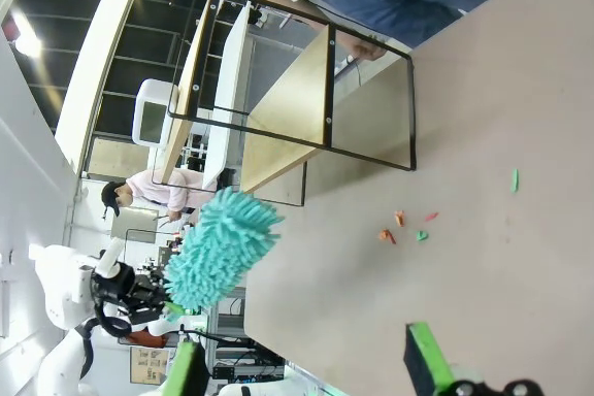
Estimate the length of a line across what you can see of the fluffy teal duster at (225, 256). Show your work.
True size ≈ 9.5 cm
Endpoints: (195, 227), (243, 273)
Apparent size = √((243 − 195)² + (273 − 227)²) = 66 px
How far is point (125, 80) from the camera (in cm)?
544.8
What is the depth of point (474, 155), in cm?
43.2
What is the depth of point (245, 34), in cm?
198.2
